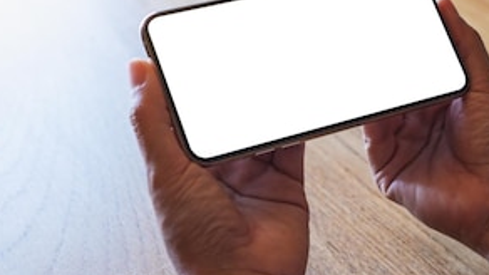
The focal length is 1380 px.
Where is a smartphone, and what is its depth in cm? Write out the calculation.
Pixel: (302, 61)
Edge pixels: (164, 84), (446, 34)
Apparent span = √((446 - 164)² + (84 - 34)²) = 286 px
Real span ≈ 14.3 cm
Distance = focal length · real span / apparent span = 1380 · 14.3 / 286 = 69.0 cm
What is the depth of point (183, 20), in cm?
68.1
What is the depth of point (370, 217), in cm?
74.9
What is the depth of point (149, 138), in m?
0.64
